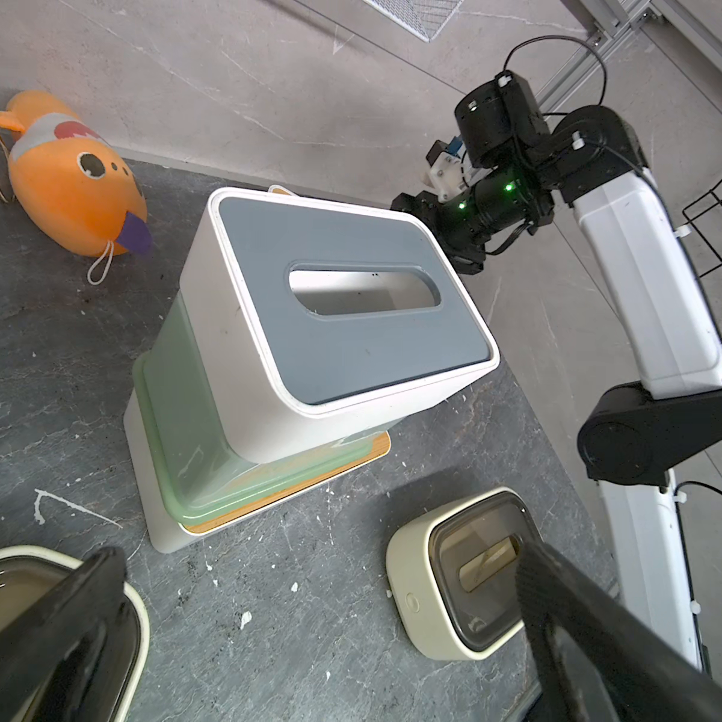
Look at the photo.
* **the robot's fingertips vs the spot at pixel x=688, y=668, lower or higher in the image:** Higher
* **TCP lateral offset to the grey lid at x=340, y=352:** Right 0.008 meters
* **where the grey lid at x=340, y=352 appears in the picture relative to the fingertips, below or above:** Above
